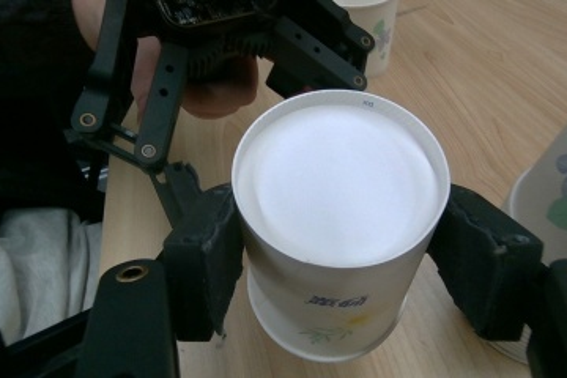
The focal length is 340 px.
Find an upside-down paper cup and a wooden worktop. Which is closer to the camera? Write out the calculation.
Upside-down paper cup: at (336, 211), depth ≈ 8.3 cm
Wooden worktop: at (487, 70), depth ≈ 33.6 cm
Comparison: 8.3 < 33.6
Closer to the camera: upside-down paper cup
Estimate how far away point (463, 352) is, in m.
0.196
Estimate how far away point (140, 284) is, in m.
0.063
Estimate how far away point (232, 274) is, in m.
0.083
